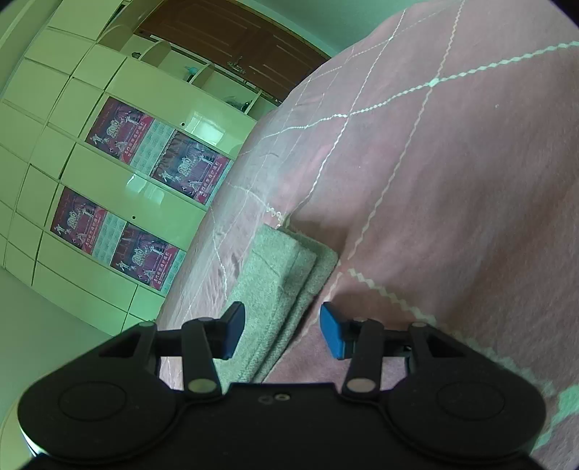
By what amount is point column 165, row 51 deeper than point column 257, row 218 (cm)? Answer in JSON.
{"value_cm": 130}
What's the camera depth reading for point column 80, row 328 (cm)? Answer in JSON.
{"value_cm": 168}
camera to point column 136, row 214 distance pls
Report lengths in cm. Answer in JSON.
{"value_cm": 176}
How far away does point column 148, row 102 sit from the point where this was shot (cm)? Answer in JSON.
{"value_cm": 158}
